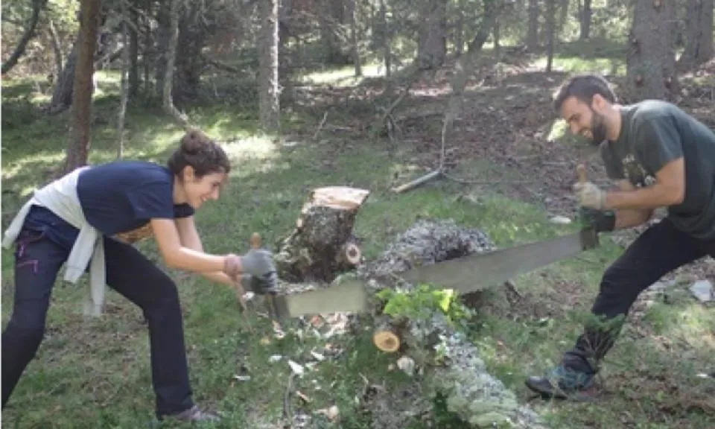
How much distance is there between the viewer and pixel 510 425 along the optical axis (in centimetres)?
326

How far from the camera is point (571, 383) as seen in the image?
4.46 m

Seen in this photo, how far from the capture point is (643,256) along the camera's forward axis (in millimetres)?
4348

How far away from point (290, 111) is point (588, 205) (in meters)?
10.1

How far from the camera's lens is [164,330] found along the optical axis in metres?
4.08

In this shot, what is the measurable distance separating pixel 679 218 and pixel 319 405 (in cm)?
230

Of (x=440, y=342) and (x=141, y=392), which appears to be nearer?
(x=440, y=342)

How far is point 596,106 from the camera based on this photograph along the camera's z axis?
13.3 feet

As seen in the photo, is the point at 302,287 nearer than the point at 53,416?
No

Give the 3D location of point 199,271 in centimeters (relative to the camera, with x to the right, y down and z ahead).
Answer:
(-78, 28, 377)

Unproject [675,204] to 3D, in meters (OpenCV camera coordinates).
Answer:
(1.69, -0.05, 4.02)

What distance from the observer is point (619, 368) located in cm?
496

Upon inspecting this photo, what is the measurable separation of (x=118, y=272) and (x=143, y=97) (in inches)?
444

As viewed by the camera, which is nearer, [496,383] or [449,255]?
[496,383]

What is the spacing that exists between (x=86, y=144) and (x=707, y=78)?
11.9 m

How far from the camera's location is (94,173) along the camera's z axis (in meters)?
3.89

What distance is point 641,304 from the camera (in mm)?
6148

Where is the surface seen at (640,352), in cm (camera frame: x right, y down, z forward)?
(194, 95, 519)

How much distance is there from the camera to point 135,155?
36.9 ft

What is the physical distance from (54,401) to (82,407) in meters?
0.22

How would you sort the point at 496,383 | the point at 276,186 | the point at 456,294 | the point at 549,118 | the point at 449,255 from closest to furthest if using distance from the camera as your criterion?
the point at 496,383, the point at 456,294, the point at 449,255, the point at 276,186, the point at 549,118

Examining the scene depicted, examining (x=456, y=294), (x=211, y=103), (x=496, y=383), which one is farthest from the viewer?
(x=211, y=103)

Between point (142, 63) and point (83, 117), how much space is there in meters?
6.64
